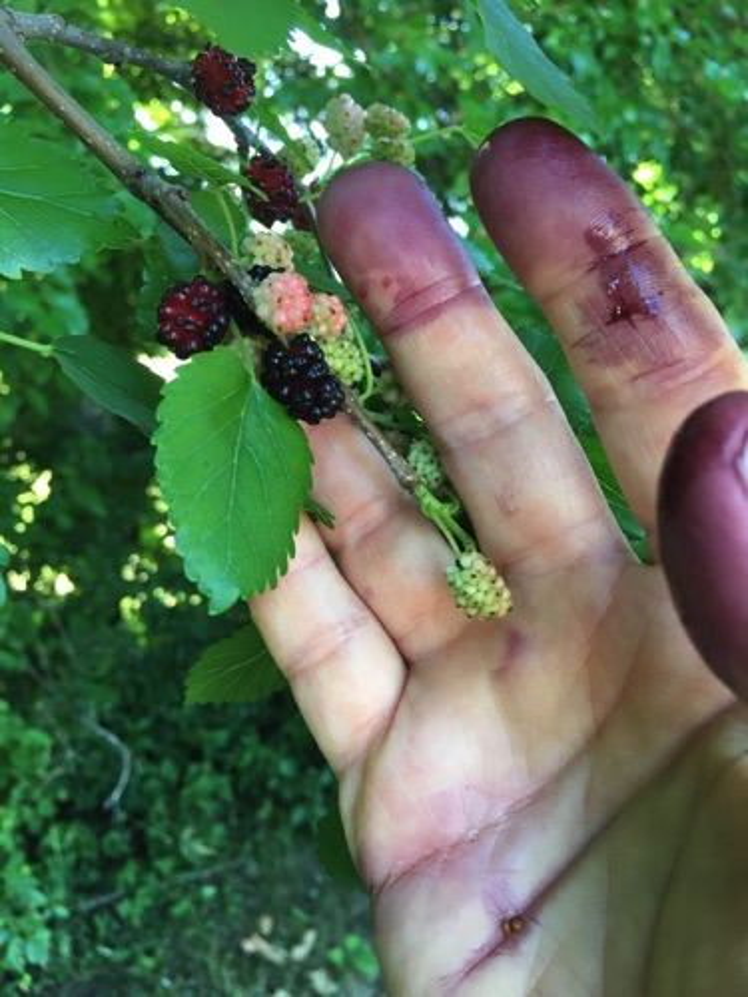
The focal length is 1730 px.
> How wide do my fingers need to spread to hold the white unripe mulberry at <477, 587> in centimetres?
1.0 cm.
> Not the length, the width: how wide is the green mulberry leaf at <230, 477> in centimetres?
2.6 cm.
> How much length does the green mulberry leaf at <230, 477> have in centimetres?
4.4 cm.
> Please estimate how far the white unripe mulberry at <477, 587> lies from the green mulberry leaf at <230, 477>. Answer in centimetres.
5.1 cm.
